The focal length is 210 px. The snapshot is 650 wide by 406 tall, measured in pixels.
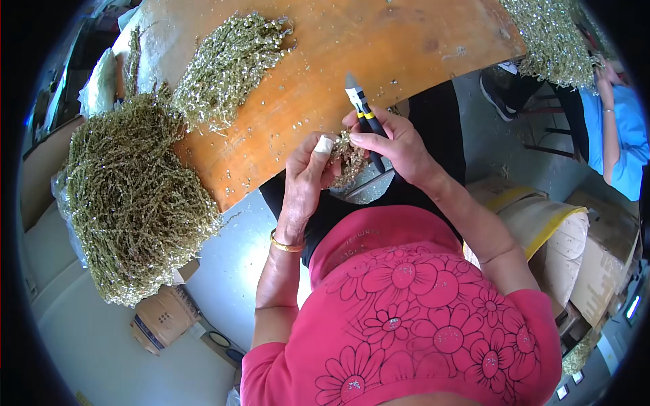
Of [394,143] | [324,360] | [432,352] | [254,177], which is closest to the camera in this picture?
[432,352]

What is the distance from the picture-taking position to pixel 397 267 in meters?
0.21

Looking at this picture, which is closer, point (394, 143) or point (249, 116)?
point (394, 143)

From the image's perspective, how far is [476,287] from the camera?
169 millimetres

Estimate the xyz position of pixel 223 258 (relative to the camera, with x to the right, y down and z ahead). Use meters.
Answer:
(-0.715, 0.289, 1.148)

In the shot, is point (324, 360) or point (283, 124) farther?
point (283, 124)

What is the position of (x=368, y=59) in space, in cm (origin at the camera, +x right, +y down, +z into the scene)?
(4.8, -23.5, 25.6)

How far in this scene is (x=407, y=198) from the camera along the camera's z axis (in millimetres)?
491

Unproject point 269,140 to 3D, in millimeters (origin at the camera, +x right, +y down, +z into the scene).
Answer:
(-112, -118, 319)

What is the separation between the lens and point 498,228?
24.9 cm

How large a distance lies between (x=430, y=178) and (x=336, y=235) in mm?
206

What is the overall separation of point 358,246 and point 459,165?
0.30 m

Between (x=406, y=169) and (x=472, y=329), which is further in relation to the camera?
(x=406, y=169)

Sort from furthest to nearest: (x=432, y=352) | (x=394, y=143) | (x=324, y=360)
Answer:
(x=394, y=143) > (x=324, y=360) > (x=432, y=352)

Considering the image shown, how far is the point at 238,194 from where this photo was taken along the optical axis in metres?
0.35

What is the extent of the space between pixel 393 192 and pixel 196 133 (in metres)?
0.46

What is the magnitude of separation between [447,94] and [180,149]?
1.998ft

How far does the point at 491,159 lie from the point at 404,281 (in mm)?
984

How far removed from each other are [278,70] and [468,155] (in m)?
0.89

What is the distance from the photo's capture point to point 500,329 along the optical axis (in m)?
0.12

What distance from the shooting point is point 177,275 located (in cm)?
101.7

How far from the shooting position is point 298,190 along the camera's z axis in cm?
23.9

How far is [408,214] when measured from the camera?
0.35 meters
